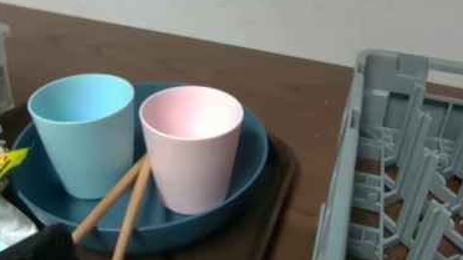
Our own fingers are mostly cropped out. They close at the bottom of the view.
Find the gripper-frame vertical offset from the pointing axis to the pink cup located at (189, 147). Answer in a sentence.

The gripper should go 6.2 cm down.

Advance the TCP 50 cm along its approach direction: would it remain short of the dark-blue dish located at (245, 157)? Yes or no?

no

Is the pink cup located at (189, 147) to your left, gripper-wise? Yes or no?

yes

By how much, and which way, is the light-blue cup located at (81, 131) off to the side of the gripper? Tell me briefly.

Best guess: 12.5 cm left.

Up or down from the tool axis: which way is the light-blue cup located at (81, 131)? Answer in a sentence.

Move the gripper down.

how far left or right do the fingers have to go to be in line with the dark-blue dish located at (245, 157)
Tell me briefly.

About 1.6 cm left, I think.

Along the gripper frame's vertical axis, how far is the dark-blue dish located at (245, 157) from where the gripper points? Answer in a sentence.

The gripper should go 11.7 cm down.

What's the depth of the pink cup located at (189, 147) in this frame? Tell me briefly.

Roughly 26.7 cm.

